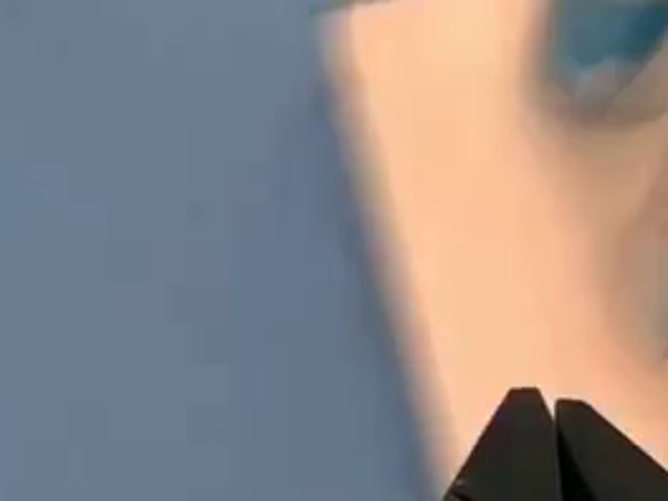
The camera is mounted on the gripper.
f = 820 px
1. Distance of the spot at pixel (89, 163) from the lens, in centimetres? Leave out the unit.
34.1
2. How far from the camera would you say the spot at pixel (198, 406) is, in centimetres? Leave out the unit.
29.8
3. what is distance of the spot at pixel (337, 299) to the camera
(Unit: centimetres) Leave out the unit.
30.9
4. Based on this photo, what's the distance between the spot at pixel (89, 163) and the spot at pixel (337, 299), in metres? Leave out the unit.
0.112
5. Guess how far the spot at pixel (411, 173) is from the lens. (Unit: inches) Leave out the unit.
10.8
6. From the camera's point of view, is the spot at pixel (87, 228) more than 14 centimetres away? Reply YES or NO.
YES.
